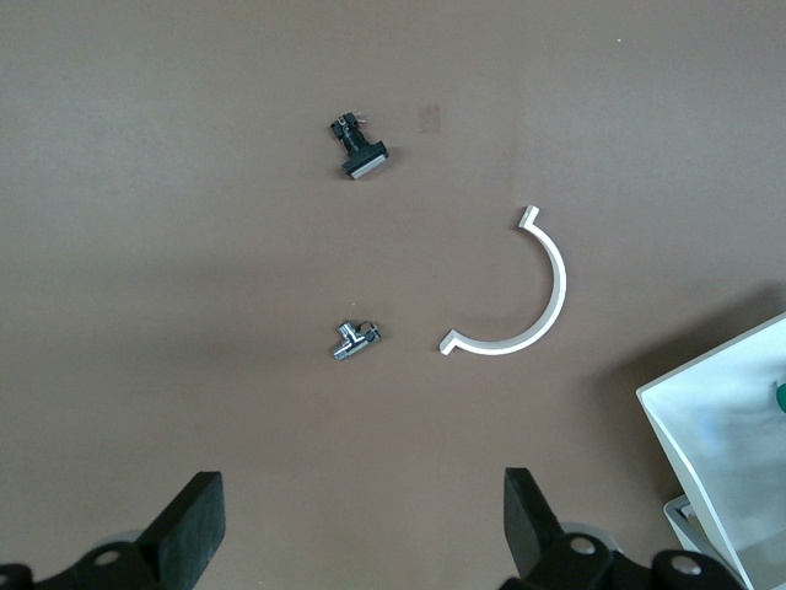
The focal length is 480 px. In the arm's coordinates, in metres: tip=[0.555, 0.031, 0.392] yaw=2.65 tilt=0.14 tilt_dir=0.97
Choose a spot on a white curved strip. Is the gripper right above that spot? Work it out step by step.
White curved strip: at (533, 334)
Going straight down, the gripper lands at: (393, 277)
Gap right in the picture ≈ 0.162 m
Gap up in the picture ≈ -0.067 m
Picture right, in the arm's axes = (cos(yaw), sin(yaw)) = (cos(2.65), sin(2.65)) = (-0.882, 0.472)
Picture up, in the arm's axes = (-sin(yaw), cos(yaw)) = (-0.472, -0.882)
Move = gap right · picture right + gap up · picture up = 0.162 · (-0.882, 0.472) + (-0.067) · (-0.472, -0.882) = (-0.111, 0.136) m
Goal = tip + move = (0.555, 0.031) + (-0.111, 0.136) = (0.444, 0.167) m
Distance to move = √((-0.111)² + 0.136²) = 0.176 m
Lined up (within 0.02 m)? 0.176 ≥ 0.02, so no
